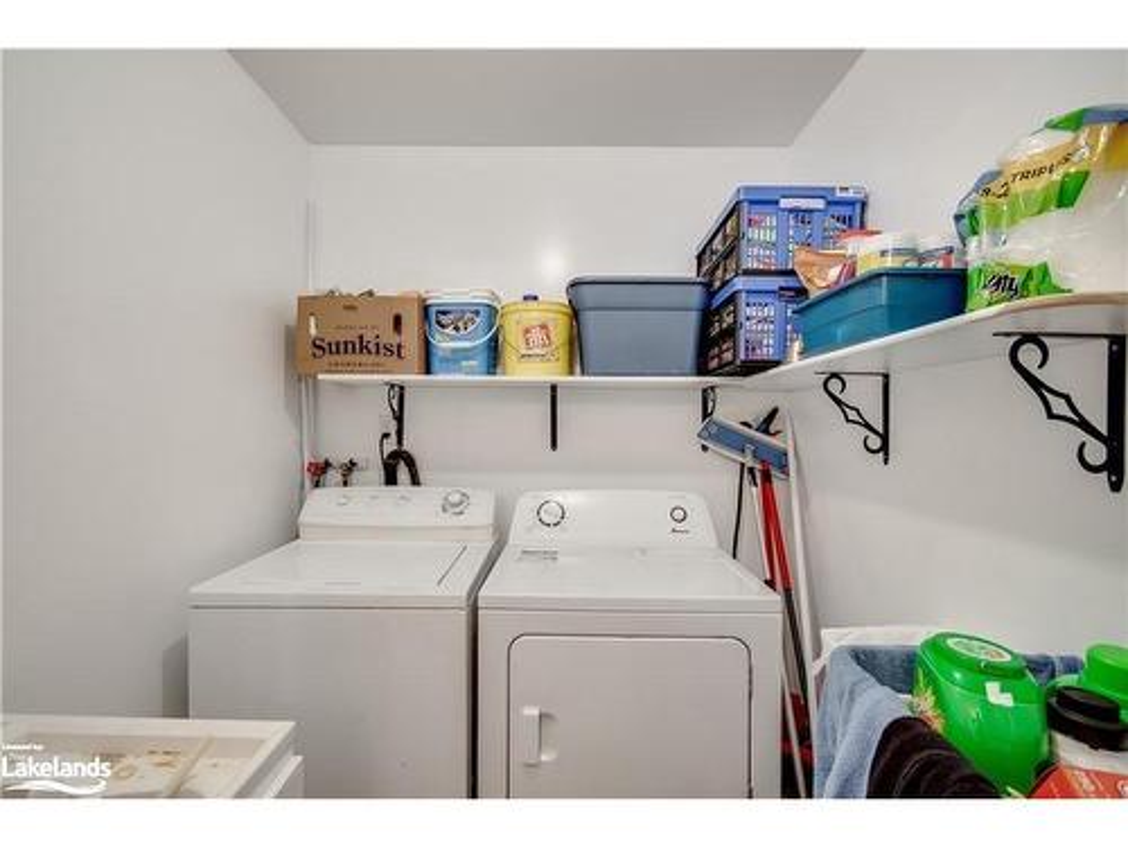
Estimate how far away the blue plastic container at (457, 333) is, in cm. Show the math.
Edge pixels: (461, 291), (461, 376)
Actual size: about 32.4 cm
Apparent size = 376 - 291 = 85 px
Focal length: about 450 px
Distance = focal length * actual size / apparent size = 450 * 32.4 / 85 = 171.5 cm
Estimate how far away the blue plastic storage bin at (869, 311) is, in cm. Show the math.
Edge pixels: (793, 327), (966, 280)
Actual size: about 34.3 cm
Apparent size = sqrt((966 - 793)^2 + (327 - 280)^2) = 179 px
Distance = focal length * actual size / apparent size = 450 * 34.3 / 179 = 86.2 cm
